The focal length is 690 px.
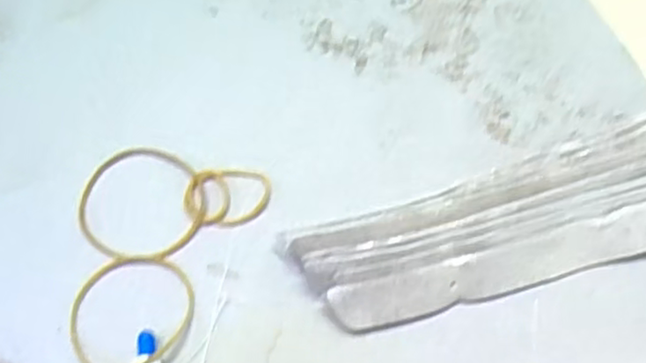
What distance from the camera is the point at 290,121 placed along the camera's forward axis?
0.281 metres

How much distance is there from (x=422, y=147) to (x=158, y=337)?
125 mm

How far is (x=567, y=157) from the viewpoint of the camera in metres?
0.269

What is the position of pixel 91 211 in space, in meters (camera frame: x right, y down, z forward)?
(-0.090, 0.011, 0.267)

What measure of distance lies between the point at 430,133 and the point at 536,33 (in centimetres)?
6.6

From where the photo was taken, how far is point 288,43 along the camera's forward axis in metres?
0.290

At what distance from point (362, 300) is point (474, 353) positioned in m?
0.047

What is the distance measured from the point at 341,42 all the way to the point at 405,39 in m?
0.027

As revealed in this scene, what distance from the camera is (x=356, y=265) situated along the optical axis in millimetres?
249

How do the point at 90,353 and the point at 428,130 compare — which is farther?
the point at 428,130

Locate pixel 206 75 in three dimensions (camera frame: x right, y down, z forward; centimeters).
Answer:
(-4.8, -4.4, 28.5)

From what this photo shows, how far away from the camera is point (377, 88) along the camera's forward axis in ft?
0.937

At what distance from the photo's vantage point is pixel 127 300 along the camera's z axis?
0.256 m

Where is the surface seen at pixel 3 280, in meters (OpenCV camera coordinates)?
(-0.120, 0.037, 0.257)

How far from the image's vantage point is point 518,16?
296mm

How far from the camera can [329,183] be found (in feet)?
0.900

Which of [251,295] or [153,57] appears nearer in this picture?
[251,295]

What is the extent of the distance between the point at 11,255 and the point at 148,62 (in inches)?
3.66

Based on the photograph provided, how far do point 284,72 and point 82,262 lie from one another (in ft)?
0.361

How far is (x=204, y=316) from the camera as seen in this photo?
10.09 inches

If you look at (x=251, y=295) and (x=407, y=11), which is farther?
(x=407, y=11)
